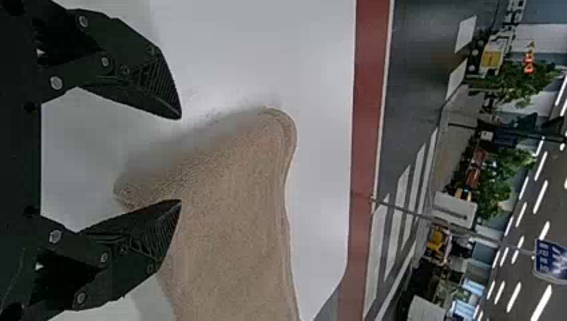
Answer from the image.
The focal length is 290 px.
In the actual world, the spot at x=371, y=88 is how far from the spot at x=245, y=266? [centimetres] 262.3 cm.
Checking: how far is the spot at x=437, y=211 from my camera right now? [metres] 6.994 m.
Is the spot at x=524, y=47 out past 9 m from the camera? Yes.
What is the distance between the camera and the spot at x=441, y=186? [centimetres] 870.2 cm.
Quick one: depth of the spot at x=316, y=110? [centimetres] 41.3 cm.
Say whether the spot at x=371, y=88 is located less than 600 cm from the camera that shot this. Yes.
